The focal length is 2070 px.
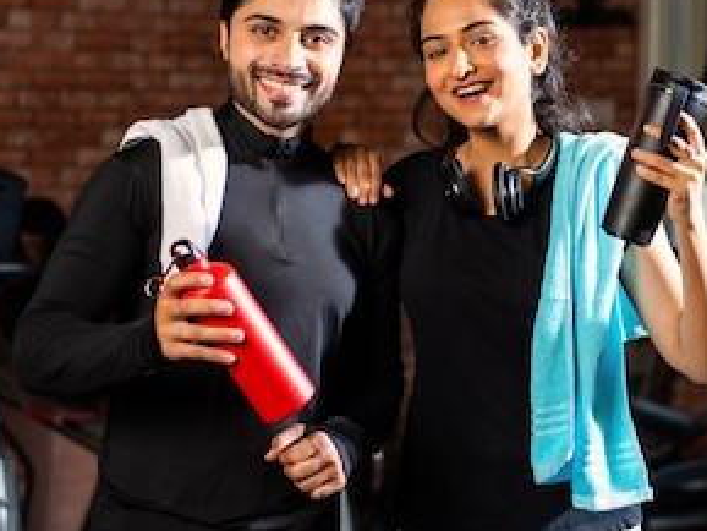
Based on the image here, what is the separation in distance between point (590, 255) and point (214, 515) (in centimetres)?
56

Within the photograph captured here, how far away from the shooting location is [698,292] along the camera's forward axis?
2.53 metres

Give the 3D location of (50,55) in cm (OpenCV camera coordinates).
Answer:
(-104, -72, 713)

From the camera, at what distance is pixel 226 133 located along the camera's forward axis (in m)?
2.64

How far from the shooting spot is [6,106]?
7015mm

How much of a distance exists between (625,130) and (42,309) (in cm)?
624

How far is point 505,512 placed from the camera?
2.54 meters

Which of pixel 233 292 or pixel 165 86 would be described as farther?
pixel 165 86

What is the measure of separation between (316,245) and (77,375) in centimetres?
34

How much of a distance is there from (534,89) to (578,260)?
0.84 feet

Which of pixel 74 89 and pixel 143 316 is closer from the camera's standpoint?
pixel 143 316

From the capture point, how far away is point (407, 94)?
24.9 ft

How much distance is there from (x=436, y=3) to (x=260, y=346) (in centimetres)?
53

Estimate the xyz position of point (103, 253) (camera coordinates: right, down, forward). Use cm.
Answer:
(-31, -2, 256)

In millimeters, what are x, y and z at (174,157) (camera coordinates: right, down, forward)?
(-221, -134, 2576)

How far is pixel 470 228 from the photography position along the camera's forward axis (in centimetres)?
262

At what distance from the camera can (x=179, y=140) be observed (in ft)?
8.54

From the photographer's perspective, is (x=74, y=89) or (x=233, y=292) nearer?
(x=233, y=292)

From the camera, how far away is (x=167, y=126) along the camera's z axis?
263 centimetres

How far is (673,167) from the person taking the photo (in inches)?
94.8

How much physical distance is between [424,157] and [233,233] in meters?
0.32
